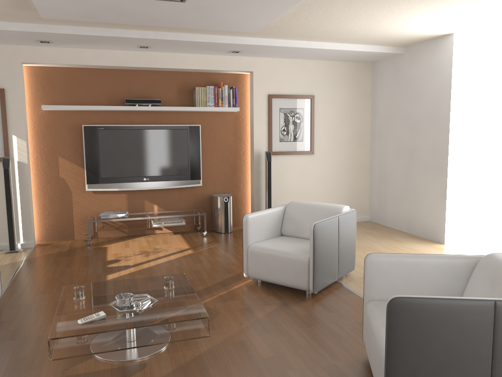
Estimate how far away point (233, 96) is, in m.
6.329
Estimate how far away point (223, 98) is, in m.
6.294
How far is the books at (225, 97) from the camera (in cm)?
631.0
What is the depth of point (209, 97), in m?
6.198
